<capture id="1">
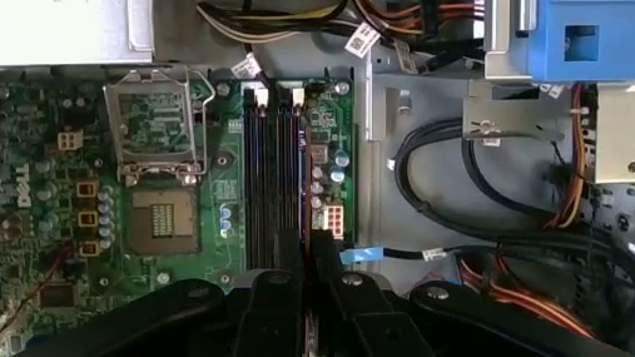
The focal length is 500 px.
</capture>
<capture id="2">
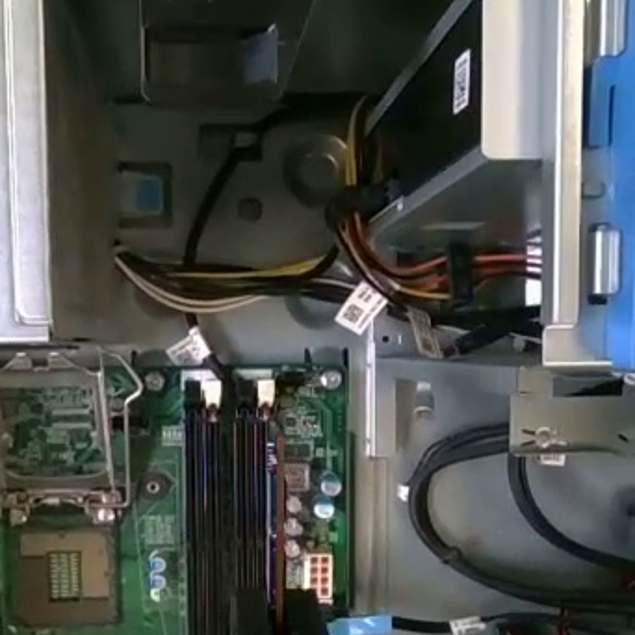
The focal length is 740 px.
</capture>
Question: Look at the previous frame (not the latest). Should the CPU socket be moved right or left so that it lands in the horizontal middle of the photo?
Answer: right

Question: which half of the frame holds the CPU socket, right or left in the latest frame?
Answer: left

